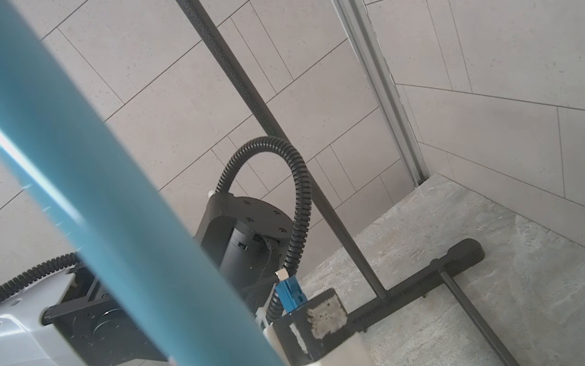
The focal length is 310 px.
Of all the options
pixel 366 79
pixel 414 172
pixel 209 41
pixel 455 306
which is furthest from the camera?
pixel 414 172

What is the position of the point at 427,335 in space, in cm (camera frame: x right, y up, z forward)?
(19.1, -20.2, 41.4)

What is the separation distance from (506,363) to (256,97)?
387mm

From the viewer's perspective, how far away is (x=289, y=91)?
58.8 cm

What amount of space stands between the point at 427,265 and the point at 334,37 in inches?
15.70

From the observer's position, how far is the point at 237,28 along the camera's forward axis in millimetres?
539

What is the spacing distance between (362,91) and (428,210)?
9.82 inches

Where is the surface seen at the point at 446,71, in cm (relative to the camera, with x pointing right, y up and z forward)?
(21.4, 14.2, 43.8)

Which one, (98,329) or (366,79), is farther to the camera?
(366,79)

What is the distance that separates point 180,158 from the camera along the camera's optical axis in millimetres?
582

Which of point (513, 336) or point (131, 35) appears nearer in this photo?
point (513, 336)

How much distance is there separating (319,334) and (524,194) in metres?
0.421

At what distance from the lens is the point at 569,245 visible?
0.392 m

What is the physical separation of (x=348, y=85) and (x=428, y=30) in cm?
19.8

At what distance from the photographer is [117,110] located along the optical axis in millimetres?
537

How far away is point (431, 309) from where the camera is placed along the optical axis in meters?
0.437

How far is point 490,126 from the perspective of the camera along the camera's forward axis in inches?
16.50

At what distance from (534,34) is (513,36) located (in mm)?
23

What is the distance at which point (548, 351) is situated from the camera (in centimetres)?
32.5

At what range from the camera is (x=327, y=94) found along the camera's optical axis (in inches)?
23.79

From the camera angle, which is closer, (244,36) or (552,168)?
(552,168)

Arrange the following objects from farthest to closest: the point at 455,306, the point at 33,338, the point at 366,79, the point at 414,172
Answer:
1. the point at 414,172
2. the point at 366,79
3. the point at 455,306
4. the point at 33,338

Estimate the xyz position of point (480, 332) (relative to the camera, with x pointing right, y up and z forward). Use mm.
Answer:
(239, -176, 368)
